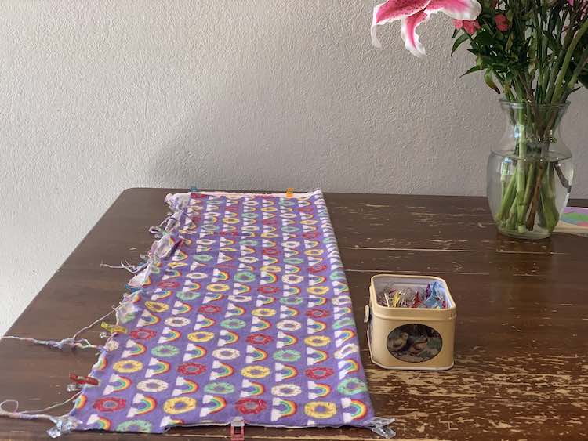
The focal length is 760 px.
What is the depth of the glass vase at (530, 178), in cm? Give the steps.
Edge pixels: (531, 104), (528, 238)
Real size ≈ 22.6 cm
Size in the image = sqrt((531 - 528)^2 + (238 - 104)^2) = 134 px
Depth = focal length * real size / size in the image = 760 * 22.6 / 134 = 128.2 cm
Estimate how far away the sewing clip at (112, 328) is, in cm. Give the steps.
Edge pixels: (100, 326), (126, 331)
Real size ≈ 3.2 cm
Size in the image = sqrt((126 - 100)^2 + (331 - 326)^2) = 26 px
Depth = focal length * real size / size in the image = 760 * 3.2 / 26 = 93.5 cm
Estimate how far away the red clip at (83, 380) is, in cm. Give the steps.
Edge pixels: (69, 378), (98, 382)
Real size ≈ 3.1 cm
Size in the image = sqrt((98 - 69)^2 + (382 - 378)^2) = 29 px
Depth = focal length * real size / size in the image = 760 * 3.1 / 29 = 81.2 cm
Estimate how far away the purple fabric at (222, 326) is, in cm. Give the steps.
Edge pixels: (70, 413), (372, 413)
Real size ≈ 37.0 cm
Size in the image = 372 - 70 = 302 px
Depth = focal length * real size / size in the image = 760 * 37.0 / 302 = 93.1 cm
